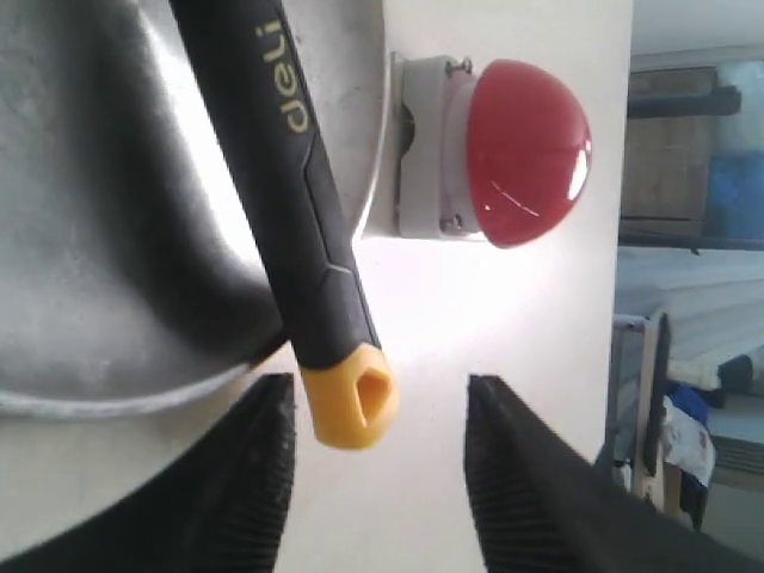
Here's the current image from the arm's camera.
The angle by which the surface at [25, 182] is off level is 2 degrees.
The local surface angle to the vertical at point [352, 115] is 60 degrees.
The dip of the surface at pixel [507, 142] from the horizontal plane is 53 degrees.
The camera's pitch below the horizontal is 30 degrees.
